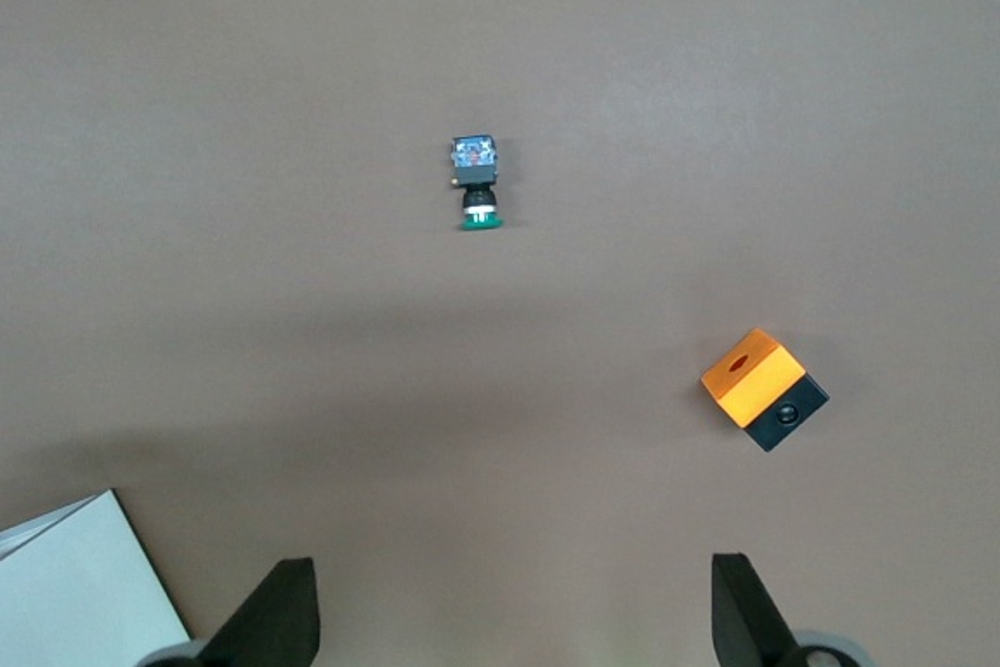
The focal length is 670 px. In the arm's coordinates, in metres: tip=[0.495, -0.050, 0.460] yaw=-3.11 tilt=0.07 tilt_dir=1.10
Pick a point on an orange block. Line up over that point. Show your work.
Orange block: pixel (747, 381)
Spot straight below the gripper: (560, 297)
Error right in the image ≈ 0.156 m
Error up in the image ≈ -0.062 m
Image right, in the arm's axes = (cos(yaw), sin(yaw)) = (cos(-3.11), sin(-3.11)) = (-1.000, -0.032)
Image up, in the arm's axes = (-sin(yaw), cos(yaw)) = (0.032, -1.000)
Move = error right × image right + error up × image up = 0.156 × (-1.000, -0.032) + (-0.062) × (0.032, -1.000) = (-0.158, 0.057) m
Target = tip + move = (0.495, -0.050) + (-0.158, 0.057) = (0.337, 0.007) m
Length of the move = √((-0.158)² + 0.057²) = 0.168 m
Lined up to begin with (within 0.02 m)? 0.168 ≥ 0.02, so no
